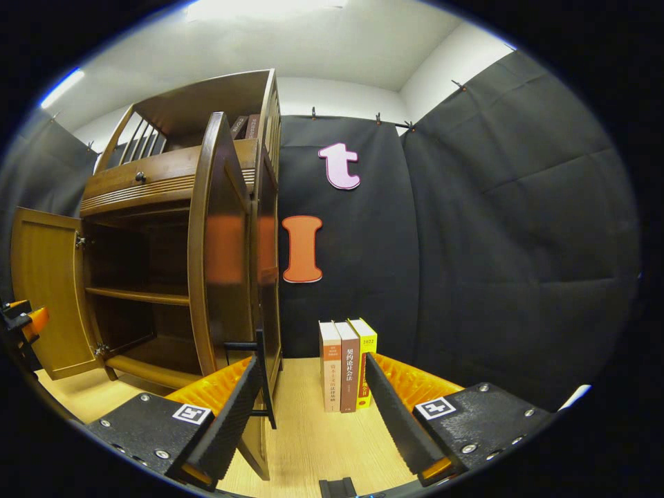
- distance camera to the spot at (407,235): 104.1cm
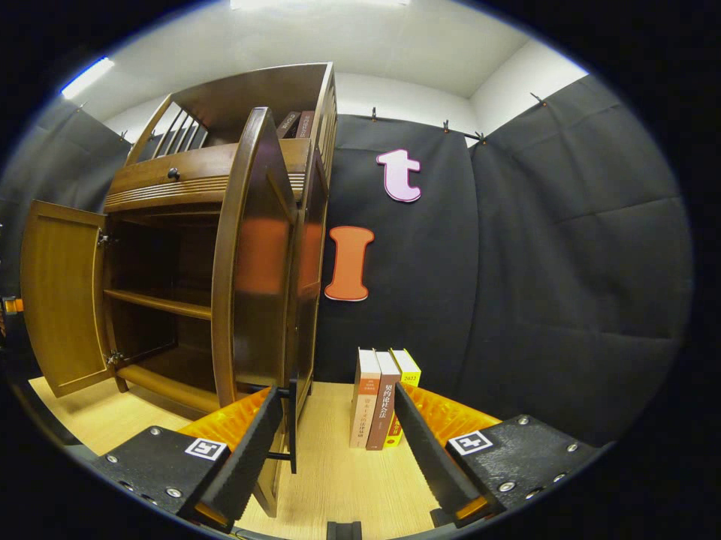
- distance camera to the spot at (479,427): 7.7cm
